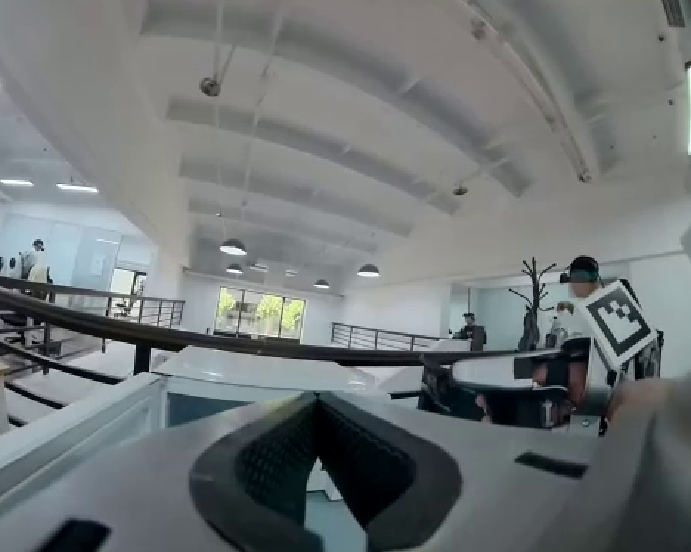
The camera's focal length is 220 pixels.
point column 363, row 136 depth (feet): 10
point column 387, row 238 depth (feet): 19
point column 235, row 191 depth (feet): 13
point column 143, row 183 depth (feet): 8
point column 253, row 394 depth (feet): 1
